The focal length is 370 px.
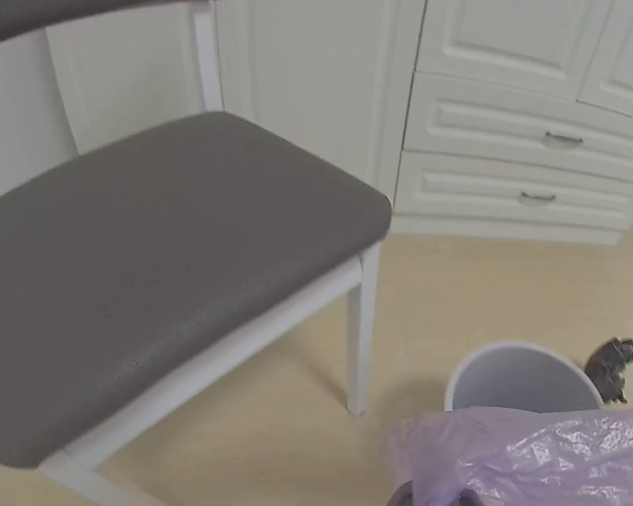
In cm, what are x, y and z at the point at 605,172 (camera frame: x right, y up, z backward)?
(76.7, 25.3, -78.8)

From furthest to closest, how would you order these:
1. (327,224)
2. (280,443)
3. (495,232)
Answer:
(495,232)
(280,443)
(327,224)

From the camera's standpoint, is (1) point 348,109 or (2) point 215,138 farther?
(1) point 348,109

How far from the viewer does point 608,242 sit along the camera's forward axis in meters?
0.95

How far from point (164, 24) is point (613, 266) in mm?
1344

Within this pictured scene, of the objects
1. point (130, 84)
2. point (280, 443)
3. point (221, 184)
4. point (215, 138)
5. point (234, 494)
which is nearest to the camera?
point (221, 184)

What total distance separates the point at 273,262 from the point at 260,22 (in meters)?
0.61

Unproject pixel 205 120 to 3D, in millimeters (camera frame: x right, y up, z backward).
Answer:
(-158, 182, -511)

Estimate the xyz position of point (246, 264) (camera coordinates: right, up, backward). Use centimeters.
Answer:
(-5.4, -0.8, -28.6)

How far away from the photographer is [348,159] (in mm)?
870

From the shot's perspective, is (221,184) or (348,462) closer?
(221,184)

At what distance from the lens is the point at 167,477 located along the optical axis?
55.8cm

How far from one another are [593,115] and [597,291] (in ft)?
1.61

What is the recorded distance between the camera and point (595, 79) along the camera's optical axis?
2.122 feet

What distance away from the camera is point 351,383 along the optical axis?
1.821ft

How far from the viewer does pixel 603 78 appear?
64.0 cm

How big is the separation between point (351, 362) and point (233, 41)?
0.65 m

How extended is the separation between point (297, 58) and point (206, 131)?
1.148 feet

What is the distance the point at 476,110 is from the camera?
0.75 metres

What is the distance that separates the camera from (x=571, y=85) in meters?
0.67

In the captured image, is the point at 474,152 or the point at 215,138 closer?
the point at 215,138

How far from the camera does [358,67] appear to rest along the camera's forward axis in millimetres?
724

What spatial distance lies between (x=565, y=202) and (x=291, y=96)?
0.78 meters
